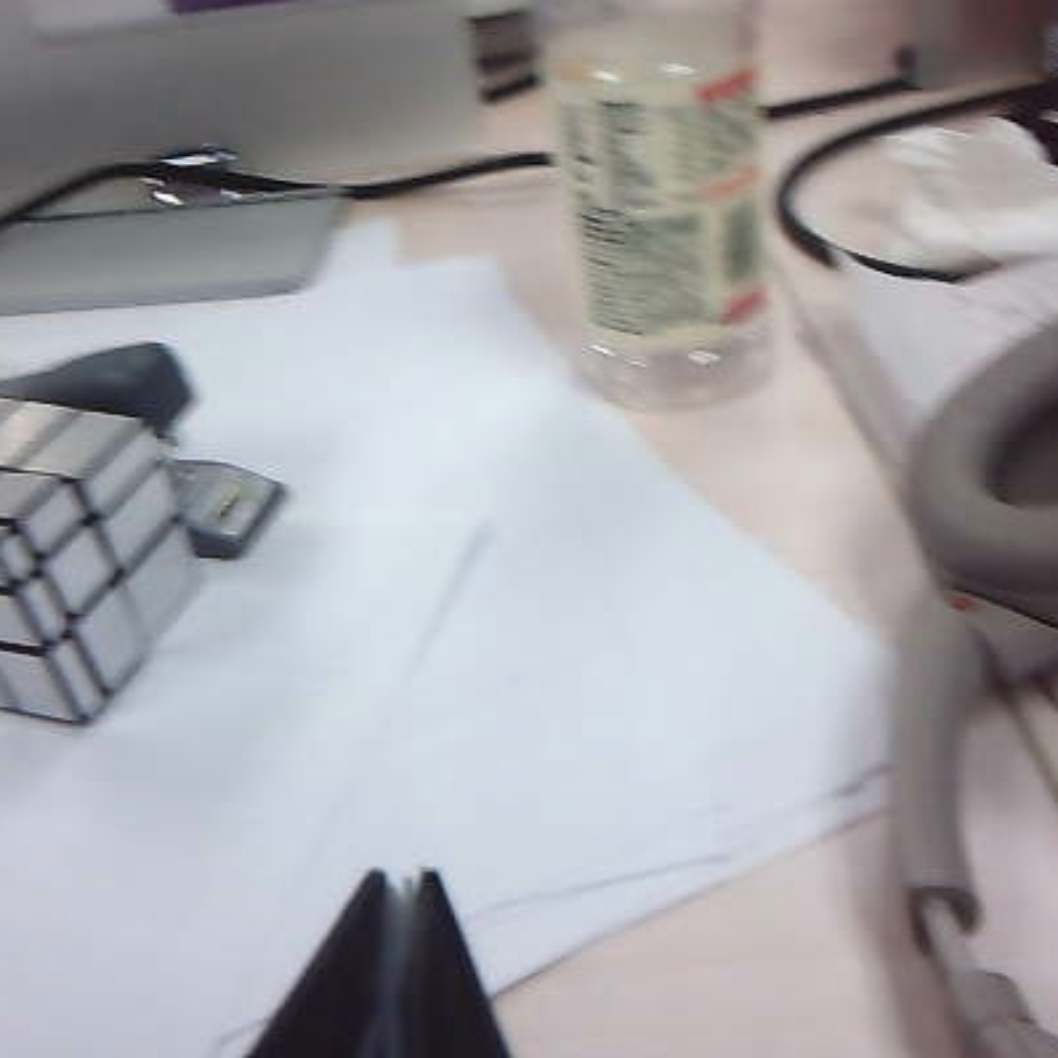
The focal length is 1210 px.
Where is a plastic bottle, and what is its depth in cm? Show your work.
Pixel: (657, 155)
Opposite edges: (546, 95), (756, 91)
Apparent span = √((756 - 546)² + (95 - 91)²) = 210 px
Real span ≈ 6.0 cm
Depth = focal length × real span / apparent span = 1210 × 6.0 / 210 = 34.6 cm
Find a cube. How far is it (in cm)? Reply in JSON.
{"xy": [6, 548], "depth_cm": 27.6}
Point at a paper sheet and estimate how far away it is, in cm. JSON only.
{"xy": [445, 684], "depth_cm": 30.0}
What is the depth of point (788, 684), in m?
0.28
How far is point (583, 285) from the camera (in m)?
0.38
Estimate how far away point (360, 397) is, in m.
0.42
